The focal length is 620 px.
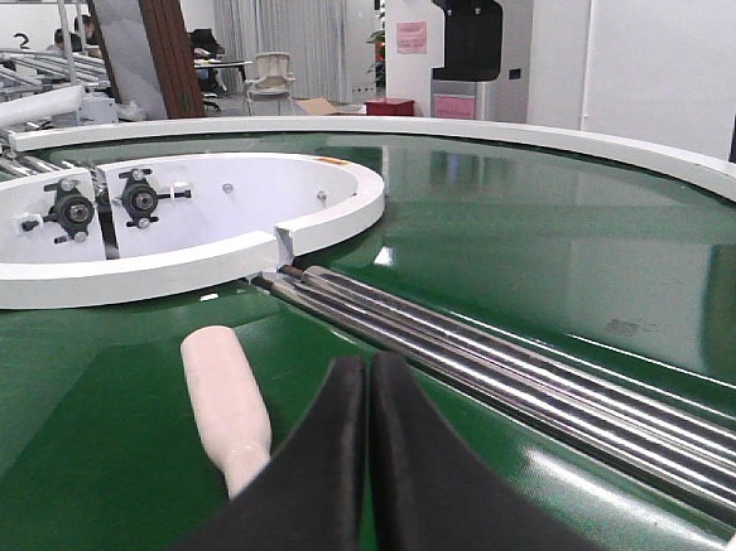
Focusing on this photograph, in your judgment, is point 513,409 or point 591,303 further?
point 591,303

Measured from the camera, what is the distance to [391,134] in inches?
62.46

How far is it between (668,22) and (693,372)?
3.195 metres

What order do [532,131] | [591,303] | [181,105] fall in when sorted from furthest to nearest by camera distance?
[181,105], [532,131], [591,303]

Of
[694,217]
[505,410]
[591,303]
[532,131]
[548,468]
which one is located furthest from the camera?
[532,131]

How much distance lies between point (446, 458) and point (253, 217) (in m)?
1.107

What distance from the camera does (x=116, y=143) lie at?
1.597 m

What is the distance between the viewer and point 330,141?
151.9 centimetres

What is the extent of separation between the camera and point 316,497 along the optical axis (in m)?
0.080

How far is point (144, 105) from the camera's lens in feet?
7.304

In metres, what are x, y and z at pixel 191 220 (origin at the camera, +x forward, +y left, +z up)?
(1.168, 0.329, 0.104)

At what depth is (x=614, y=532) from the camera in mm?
337

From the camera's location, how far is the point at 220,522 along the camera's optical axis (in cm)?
7.8

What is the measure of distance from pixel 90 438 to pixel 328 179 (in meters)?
0.696

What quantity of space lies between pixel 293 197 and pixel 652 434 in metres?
0.814

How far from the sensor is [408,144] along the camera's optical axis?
144.8 centimetres

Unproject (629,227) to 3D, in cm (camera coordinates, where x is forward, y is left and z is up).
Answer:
(81.1, -33.4, 6.2)

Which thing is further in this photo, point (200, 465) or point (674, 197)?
point (674, 197)

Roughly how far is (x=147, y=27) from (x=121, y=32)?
258 mm

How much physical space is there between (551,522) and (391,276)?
1.990 ft

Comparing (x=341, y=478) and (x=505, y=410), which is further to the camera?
(x=505, y=410)

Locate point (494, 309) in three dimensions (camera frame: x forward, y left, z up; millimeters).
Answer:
(596, -119, -32)

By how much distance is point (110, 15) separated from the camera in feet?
7.043
